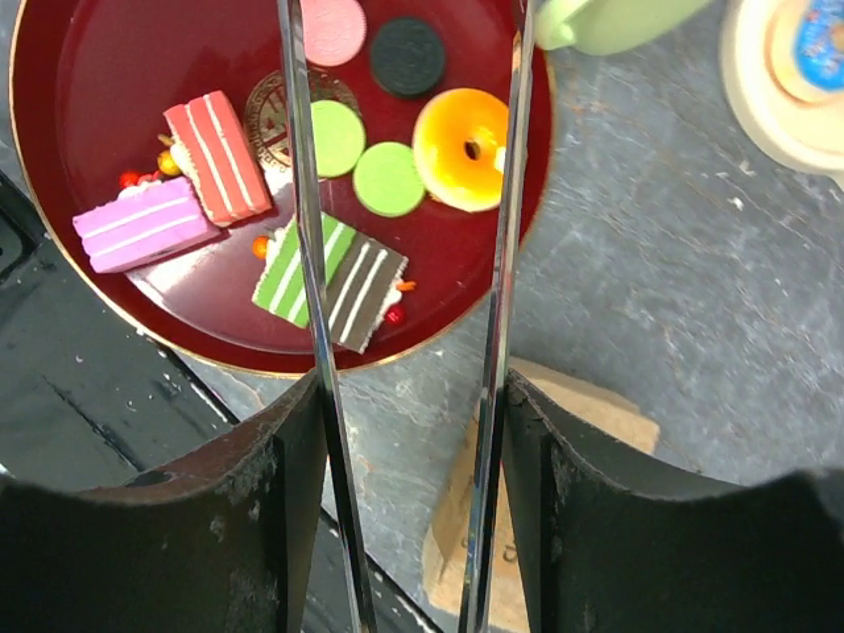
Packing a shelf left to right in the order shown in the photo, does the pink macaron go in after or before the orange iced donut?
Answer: before
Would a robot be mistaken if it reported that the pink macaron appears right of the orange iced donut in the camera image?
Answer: yes
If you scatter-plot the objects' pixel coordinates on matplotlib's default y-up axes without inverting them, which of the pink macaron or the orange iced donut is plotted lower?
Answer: the pink macaron
